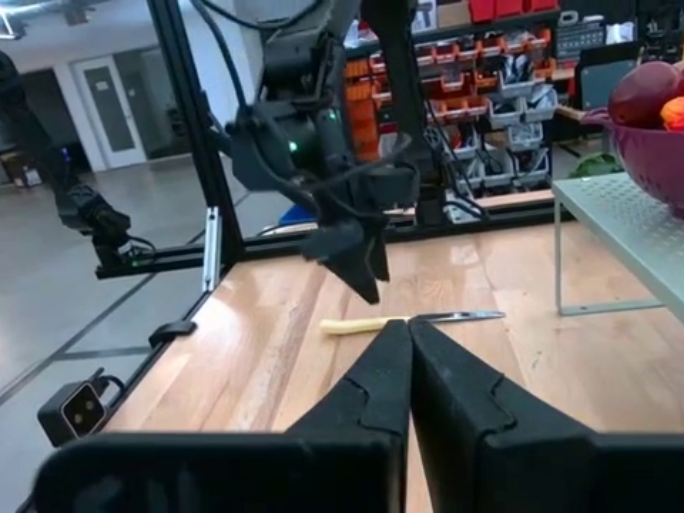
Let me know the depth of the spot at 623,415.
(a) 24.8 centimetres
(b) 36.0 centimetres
(b)

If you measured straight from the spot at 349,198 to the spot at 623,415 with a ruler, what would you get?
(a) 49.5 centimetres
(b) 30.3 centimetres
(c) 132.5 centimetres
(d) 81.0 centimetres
(b)

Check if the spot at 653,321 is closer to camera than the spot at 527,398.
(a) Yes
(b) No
(b)

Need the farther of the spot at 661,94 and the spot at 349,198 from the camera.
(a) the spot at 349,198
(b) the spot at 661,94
(a)

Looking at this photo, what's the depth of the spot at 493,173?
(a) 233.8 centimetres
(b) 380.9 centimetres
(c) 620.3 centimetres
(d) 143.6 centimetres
(a)

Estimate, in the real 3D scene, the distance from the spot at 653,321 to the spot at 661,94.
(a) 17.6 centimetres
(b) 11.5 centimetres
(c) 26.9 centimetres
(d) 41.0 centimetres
(c)

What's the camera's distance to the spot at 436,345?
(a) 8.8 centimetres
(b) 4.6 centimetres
(a)

